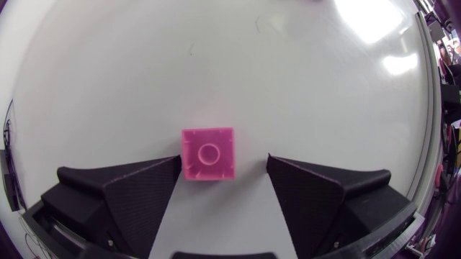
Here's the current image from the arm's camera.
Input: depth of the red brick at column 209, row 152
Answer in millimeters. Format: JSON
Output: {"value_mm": 96}
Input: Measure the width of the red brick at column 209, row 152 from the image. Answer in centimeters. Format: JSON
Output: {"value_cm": 3.2}
